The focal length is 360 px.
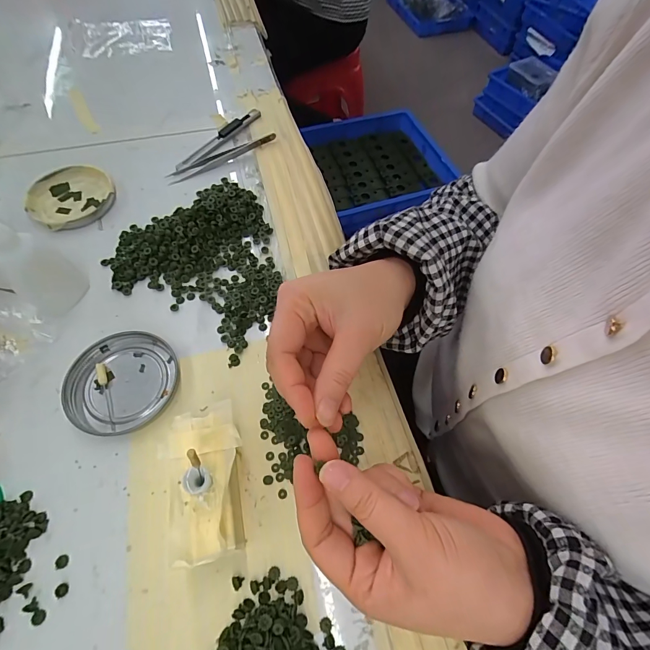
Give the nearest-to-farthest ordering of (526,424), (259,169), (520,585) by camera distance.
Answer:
(520,585) → (526,424) → (259,169)

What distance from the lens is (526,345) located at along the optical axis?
217 millimetres

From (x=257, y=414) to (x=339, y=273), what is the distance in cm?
12.0

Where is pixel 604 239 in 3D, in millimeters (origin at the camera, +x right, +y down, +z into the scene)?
(144, -44, 185)

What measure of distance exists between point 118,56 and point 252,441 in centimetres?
57.6

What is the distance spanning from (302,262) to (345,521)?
0.705 feet

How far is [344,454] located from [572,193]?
0.710 feet

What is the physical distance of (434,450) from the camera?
379 mm

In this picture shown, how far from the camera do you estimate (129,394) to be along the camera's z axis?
0.883 ft

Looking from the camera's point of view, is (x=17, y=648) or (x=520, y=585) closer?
(x=520, y=585)

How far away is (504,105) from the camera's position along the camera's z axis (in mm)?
1646

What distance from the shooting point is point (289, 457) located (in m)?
0.252

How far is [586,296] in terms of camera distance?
0.625 feet

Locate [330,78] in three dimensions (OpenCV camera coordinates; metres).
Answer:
(0.017, -0.801, 1.167)

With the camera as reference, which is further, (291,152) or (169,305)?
(291,152)

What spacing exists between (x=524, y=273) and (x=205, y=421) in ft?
0.723

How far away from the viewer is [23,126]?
418 millimetres

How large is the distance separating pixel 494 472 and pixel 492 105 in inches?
74.80

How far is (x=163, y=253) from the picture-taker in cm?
32.0

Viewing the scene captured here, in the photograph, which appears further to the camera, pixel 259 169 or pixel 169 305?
pixel 259 169

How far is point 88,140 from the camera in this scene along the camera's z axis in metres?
0.409

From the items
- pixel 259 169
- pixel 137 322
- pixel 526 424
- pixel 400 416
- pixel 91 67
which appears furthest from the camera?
pixel 91 67

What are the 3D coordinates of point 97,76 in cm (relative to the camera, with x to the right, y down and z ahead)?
(-31.9, -34.9, 50.3)
